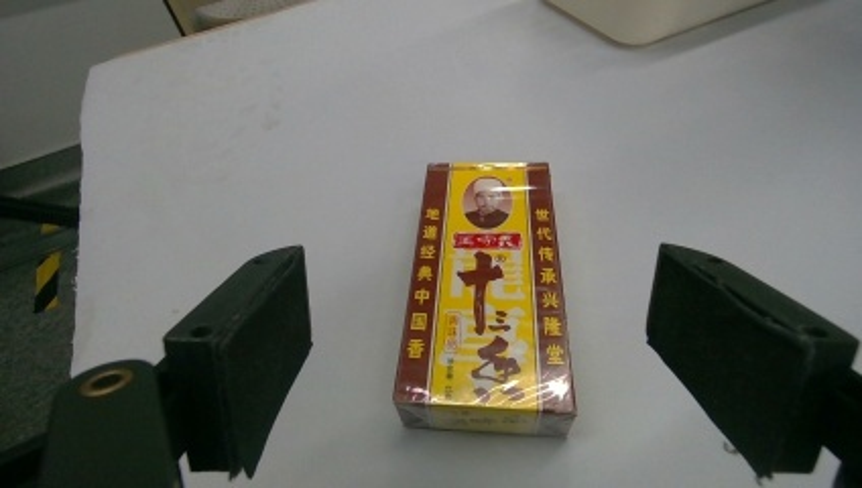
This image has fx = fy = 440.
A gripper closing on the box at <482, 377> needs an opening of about two inches.
